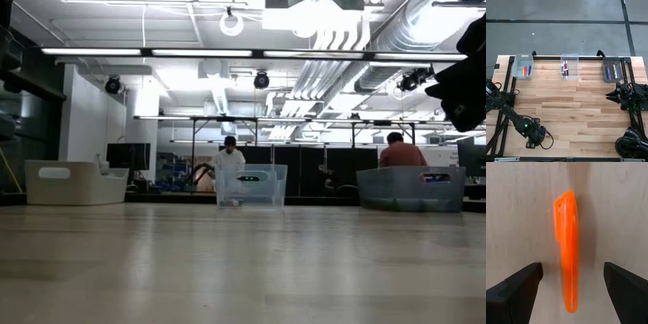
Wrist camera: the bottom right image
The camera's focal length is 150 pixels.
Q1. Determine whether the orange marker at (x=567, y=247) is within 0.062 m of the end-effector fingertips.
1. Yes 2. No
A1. 1. Yes

